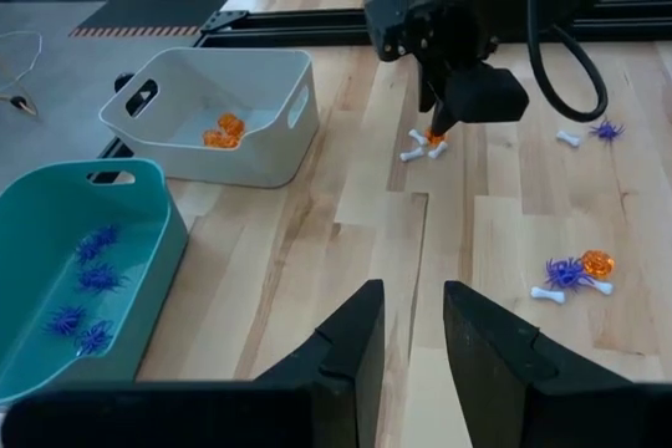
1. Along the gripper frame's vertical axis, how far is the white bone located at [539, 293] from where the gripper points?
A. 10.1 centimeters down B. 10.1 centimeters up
A. 10.1 centimeters down
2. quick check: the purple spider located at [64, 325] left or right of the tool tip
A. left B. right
A. left
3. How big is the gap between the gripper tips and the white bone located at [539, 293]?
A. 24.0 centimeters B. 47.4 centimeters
A. 24.0 centimeters
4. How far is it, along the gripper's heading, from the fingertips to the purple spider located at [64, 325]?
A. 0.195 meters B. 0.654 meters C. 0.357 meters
A. 0.195 meters
